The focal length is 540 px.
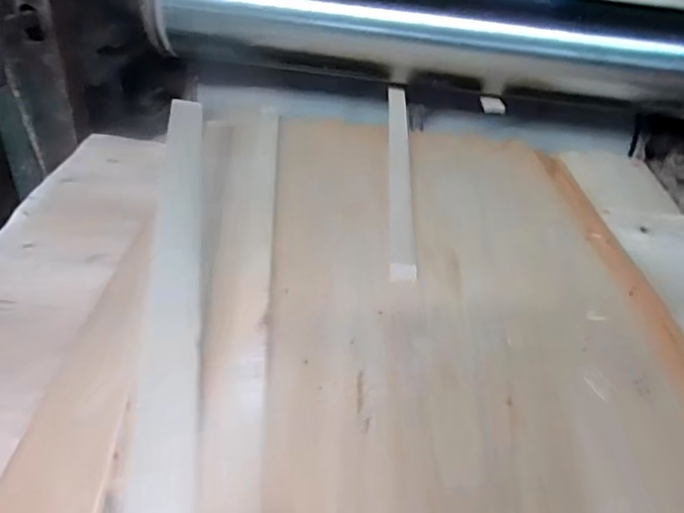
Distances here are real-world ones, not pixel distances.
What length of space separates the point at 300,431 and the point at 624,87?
39.41 inches

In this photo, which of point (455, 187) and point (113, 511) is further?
point (455, 187)

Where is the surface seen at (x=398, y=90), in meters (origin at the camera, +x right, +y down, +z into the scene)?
(0.125, -0.369, 1.188)

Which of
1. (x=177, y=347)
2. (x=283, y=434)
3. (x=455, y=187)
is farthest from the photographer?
(x=455, y=187)

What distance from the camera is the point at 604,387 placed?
1.820 ft

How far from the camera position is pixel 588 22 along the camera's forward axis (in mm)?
1090

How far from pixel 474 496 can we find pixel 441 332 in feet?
0.580

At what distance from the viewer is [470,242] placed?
74.1cm

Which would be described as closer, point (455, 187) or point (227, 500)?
point (227, 500)

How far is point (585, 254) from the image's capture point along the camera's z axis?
2.441 ft

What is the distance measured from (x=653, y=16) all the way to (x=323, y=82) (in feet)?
2.414

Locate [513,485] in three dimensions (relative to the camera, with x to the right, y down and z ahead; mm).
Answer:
(146, 195, 469)

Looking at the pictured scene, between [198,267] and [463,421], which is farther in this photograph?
[198,267]

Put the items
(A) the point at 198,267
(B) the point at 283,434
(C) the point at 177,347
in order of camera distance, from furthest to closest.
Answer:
(A) the point at 198,267 → (C) the point at 177,347 → (B) the point at 283,434

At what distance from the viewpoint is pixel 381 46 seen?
114.8 cm

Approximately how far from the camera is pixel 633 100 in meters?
1.120

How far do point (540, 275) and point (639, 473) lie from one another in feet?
0.895

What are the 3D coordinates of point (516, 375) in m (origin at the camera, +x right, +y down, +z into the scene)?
(0.177, 0.120, 0.556)

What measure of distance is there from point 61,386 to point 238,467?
0.199 meters

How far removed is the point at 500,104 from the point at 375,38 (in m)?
0.301

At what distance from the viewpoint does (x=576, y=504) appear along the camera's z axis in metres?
0.461

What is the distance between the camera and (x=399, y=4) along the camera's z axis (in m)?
1.162

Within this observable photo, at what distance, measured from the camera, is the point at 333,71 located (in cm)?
118.0
